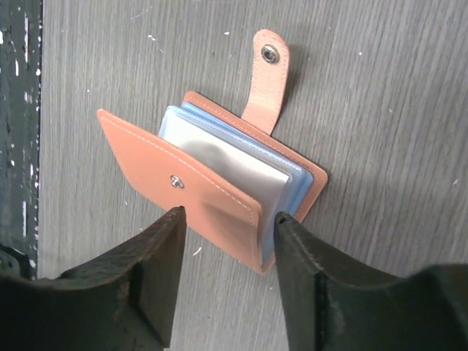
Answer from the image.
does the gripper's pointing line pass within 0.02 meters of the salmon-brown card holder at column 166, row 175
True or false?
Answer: false
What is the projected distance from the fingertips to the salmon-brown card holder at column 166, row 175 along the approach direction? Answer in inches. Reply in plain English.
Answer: The approach-axis offset between the TCP and the salmon-brown card holder at column 166, row 175 is 0.8 inches.
